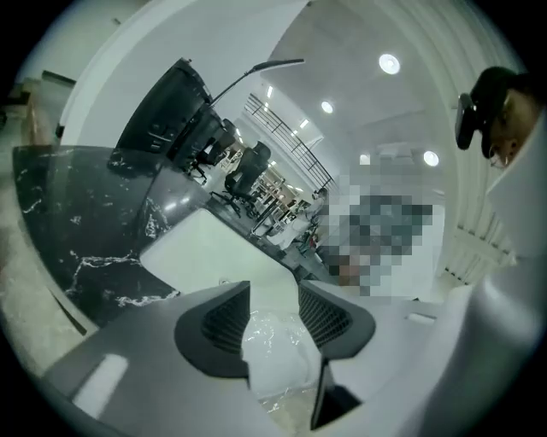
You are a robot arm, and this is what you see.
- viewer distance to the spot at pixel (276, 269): 19.4 in
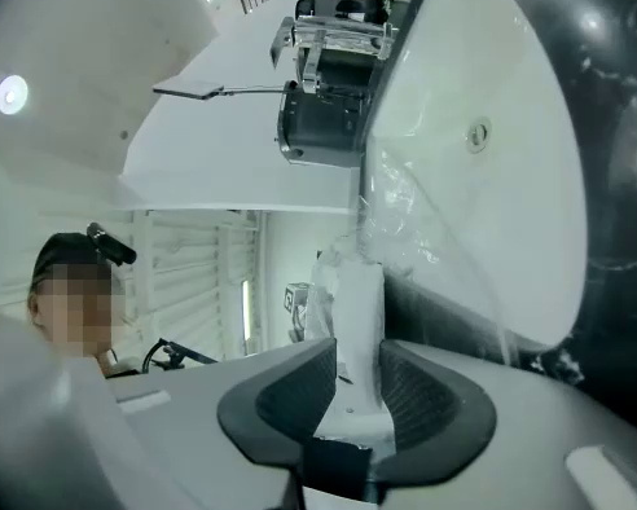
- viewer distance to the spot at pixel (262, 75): 65.3 in
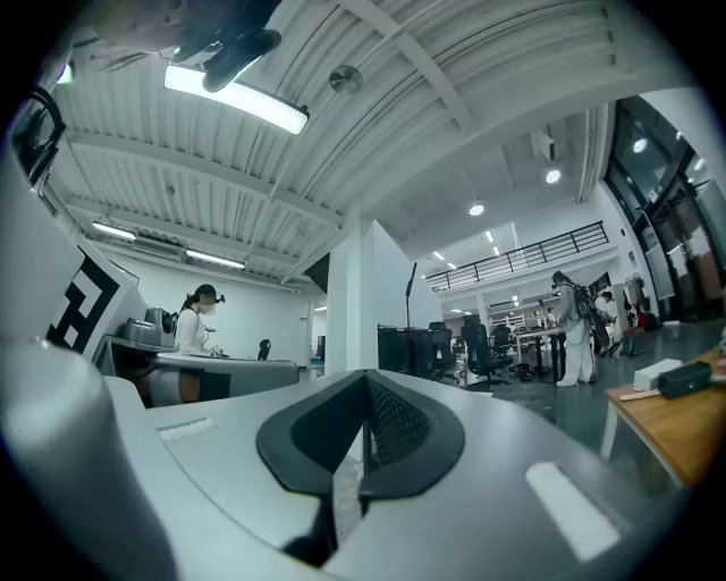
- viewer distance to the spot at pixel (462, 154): 44.8 in
